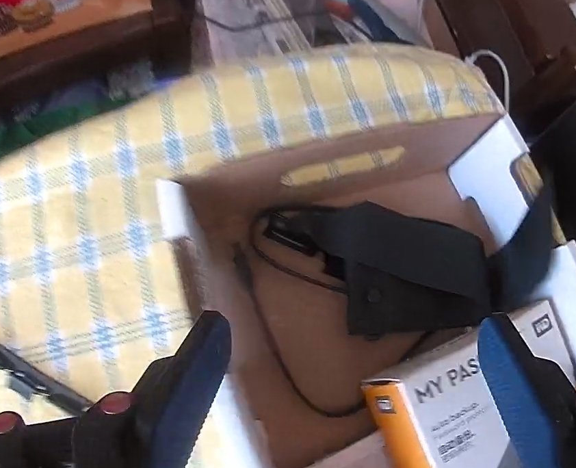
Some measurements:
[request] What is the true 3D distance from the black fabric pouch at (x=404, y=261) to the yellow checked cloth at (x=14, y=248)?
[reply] approx. 0.217 metres
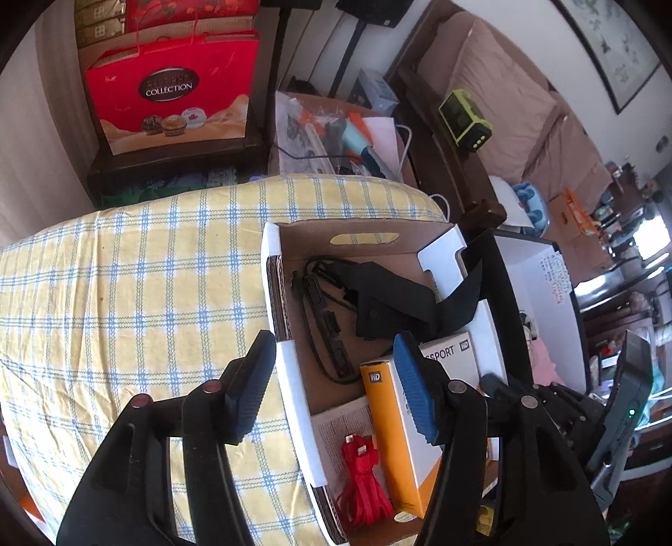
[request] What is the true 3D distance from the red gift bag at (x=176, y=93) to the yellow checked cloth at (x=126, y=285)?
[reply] approx. 0.392 metres
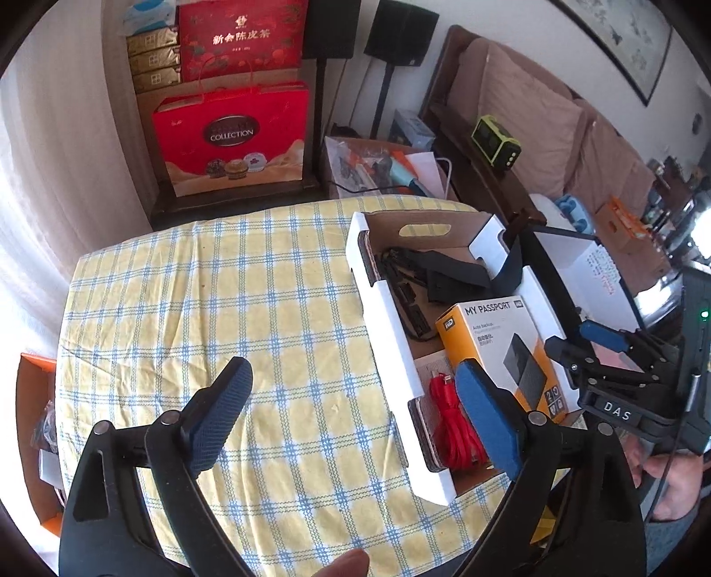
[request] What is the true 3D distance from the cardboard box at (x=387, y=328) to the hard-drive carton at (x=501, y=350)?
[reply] approx. 0.106 metres
